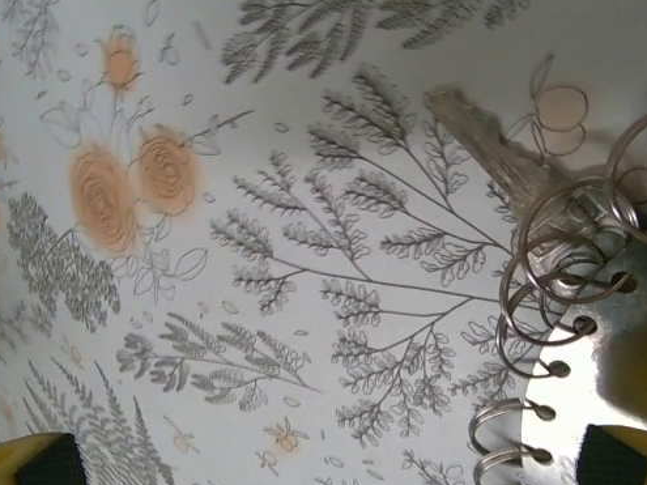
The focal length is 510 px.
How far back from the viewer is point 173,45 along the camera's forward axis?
0.151 metres

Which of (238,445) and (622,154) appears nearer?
(622,154)

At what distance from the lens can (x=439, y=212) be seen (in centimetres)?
11.9

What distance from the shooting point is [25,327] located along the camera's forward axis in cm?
26.7

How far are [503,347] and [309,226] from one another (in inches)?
2.32

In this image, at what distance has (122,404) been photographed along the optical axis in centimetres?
23.2

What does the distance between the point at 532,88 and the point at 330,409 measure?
0.107 m

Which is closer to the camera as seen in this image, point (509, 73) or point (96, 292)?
point (509, 73)

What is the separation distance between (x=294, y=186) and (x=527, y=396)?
7.9cm

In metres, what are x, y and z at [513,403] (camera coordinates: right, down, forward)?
(0.046, 0.039, 0.121)

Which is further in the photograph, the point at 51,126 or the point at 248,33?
the point at 51,126

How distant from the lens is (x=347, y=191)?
0.432 feet

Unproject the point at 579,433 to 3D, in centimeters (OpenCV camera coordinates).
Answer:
(5.8, 4.3, 11.2)

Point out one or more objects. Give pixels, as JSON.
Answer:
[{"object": "keyring", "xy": [582, 378]}]

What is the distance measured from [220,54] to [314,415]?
11.2 centimetres

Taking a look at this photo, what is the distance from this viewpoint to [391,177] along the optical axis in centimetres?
12.3

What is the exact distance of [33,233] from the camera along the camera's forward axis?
23.3 centimetres

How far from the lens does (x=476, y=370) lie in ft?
0.408
